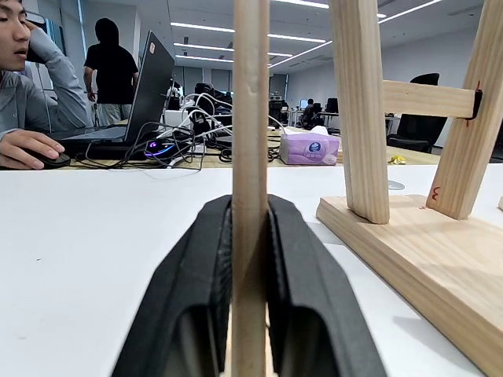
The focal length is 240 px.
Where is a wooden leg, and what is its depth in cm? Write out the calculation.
Pixel: (358, 66)
Endpoints: (341, 113), (384, 110)
Apparent size = √((384 − 341)² + (113 − 110)²) = 43 px
Real size ≈ 3.5 cm
Distance from the camera = focal length × real size ÷ apparent size = 240 × 3.5 ÷ 43 = 19.5 cm
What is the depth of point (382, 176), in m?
0.20
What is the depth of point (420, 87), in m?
0.21
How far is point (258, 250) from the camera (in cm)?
7.8
